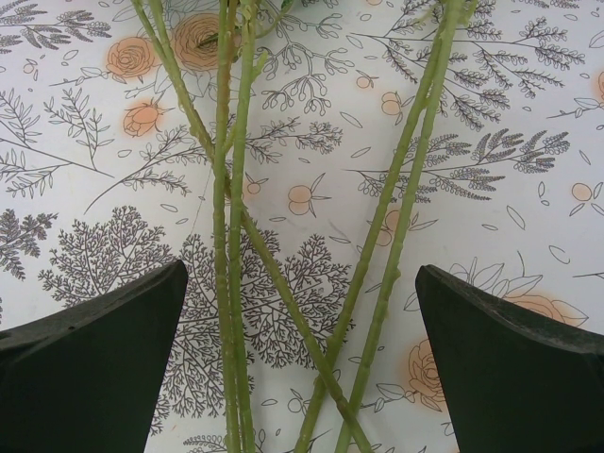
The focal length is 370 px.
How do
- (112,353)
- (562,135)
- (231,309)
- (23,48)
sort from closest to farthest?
(112,353)
(231,309)
(562,135)
(23,48)

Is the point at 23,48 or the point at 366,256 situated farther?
the point at 23,48

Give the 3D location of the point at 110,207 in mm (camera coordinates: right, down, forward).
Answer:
(-94, -9, 180)

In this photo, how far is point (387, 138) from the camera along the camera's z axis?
185mm

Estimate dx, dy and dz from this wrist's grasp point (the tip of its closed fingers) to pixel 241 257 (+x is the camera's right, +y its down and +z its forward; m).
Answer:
(-0.027, -0.004, 0.023)

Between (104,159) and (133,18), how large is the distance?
87 mm

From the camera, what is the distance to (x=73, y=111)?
0.635ft

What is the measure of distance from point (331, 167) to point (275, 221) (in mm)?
38

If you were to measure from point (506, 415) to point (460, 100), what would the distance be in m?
0.15

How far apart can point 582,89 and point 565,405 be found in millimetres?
189

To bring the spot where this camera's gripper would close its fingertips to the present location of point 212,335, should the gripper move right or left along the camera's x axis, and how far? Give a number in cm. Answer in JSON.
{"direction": "left", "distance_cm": 3.8}

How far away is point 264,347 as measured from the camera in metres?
0.16

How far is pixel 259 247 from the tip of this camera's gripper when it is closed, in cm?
3.1

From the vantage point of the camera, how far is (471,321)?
101 mm

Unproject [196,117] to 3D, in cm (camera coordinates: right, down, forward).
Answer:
(-5.4, -5.4, 18.6)

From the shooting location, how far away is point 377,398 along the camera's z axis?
0.15 metres

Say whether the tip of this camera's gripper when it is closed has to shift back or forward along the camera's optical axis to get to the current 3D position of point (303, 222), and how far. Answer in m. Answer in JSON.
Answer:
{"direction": "forward", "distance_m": 0.026}

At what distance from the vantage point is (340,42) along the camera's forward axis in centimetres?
20.1

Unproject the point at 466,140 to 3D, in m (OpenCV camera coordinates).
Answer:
(0.081, -0.042, 0.184)

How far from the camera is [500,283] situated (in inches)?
6.54

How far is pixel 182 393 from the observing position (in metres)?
0.16

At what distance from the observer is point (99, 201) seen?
180mm

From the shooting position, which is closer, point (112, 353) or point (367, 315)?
point (112, 353)

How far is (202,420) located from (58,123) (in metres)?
0.16

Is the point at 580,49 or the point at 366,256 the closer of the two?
the point at 366,256

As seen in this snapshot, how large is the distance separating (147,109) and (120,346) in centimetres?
13.7

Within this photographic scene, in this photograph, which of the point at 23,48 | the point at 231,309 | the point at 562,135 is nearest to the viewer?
the point at 231,309
